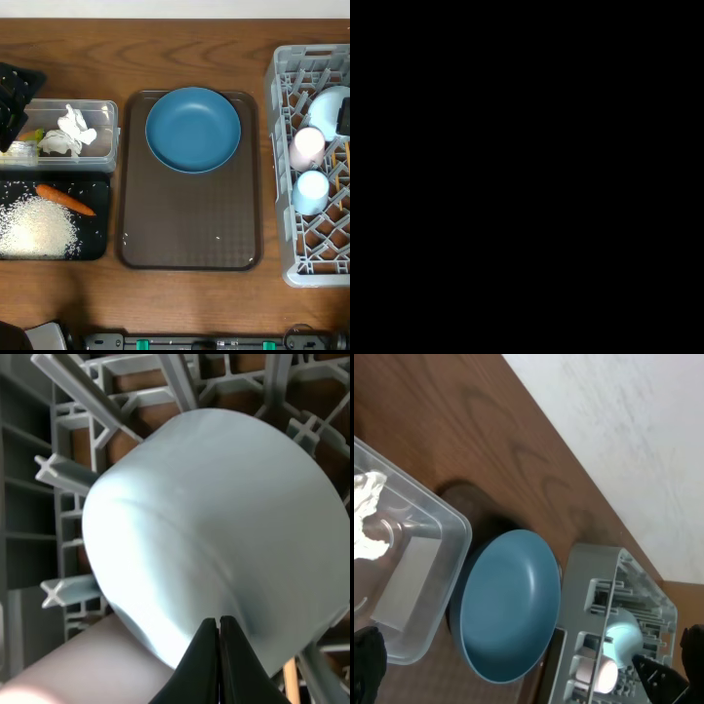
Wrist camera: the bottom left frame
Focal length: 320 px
will need to grip the light-blue bowl near (x=215, y=538), how wide is it
Tell me briefly. In reality, the light-blue bowl near (x=215, y=538) is 4.0in wide.
what depth is the light-blue bowl near (x=215, y=538) at
Tell me briefly. The depth of the light-blue bowl near (x=215, y=538) is 3.9in.
